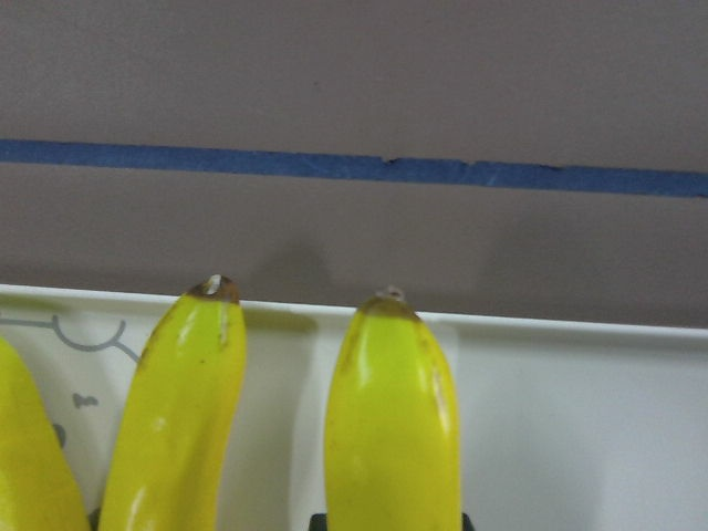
in the picture how much farther away point (96, 437) is than point (378, 395)
Measure in centimeters. Roughly is fine. Digits only. 7
Checking: how far is point (136, 474) from point (672, 440)? Measure in centimeters. Roughly is fine. Digits only. 19
Does the camera see point (479, 155) from a shorter distance than point (136, 474)? Nope.
Does the gap between the lens and point (222, 208) exceed 10 cm? Yep.
What depth does the camera see point (642, 375) at? Measure in centimeters. Roughly is fine. Digits only. 19
